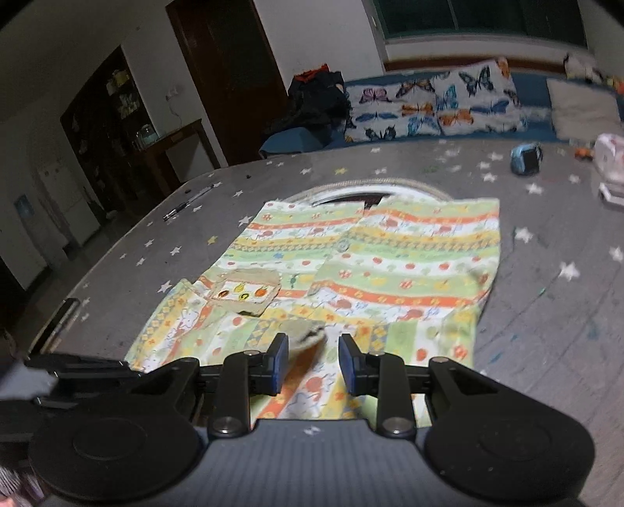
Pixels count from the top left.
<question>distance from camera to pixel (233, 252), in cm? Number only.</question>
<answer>37.7</answer>
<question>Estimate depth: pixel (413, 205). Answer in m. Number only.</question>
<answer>0.341</answer>
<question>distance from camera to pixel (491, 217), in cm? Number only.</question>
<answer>26.7</answer>
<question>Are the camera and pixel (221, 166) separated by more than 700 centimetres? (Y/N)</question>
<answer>N.</answer>
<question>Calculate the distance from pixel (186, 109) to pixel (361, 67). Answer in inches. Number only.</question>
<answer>69.5</answer>
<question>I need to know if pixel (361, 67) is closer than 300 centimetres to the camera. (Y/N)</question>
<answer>Y.</answer>
